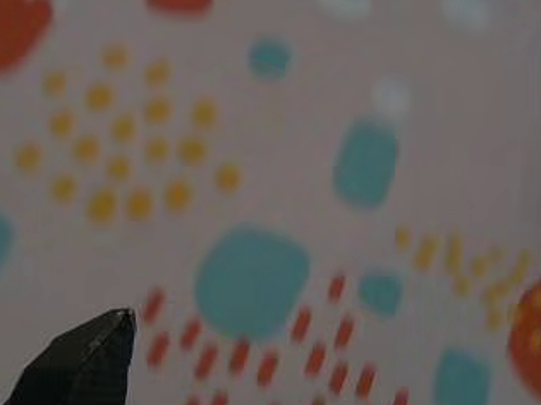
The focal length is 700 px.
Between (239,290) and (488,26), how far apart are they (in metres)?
0.132

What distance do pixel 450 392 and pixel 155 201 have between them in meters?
0.090

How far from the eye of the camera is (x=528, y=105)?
8.74 inches

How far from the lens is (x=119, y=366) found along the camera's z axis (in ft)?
0.331

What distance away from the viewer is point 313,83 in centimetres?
20.9

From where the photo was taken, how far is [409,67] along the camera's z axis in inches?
8.63

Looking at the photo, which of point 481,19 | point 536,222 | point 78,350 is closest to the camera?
point 78,350

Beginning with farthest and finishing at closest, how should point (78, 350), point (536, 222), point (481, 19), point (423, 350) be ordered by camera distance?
point (481, 19), point (536, 222), point (423, 350), point (78, 350)

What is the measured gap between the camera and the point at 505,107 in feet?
0.718

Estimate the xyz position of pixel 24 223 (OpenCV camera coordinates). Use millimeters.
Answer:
(-62, 6, 178)

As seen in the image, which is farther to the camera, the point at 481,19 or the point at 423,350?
the point at 481,19

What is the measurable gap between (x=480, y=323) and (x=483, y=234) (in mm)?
26

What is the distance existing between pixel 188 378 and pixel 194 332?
0.011 meters

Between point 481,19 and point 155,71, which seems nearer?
point 155,71

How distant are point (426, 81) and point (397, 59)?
0.039 ft

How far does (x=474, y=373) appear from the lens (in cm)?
17.6

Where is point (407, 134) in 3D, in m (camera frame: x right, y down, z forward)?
(0.040, -0.020, 0.204)

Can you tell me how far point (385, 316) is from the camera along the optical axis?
17.6 centimetres

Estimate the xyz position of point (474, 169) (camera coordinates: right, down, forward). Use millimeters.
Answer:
(60, -10, 203)

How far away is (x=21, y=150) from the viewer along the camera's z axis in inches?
7.44

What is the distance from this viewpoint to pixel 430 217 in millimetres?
192

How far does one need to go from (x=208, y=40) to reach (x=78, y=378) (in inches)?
5.82

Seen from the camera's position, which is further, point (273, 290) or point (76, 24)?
point (76, 24)
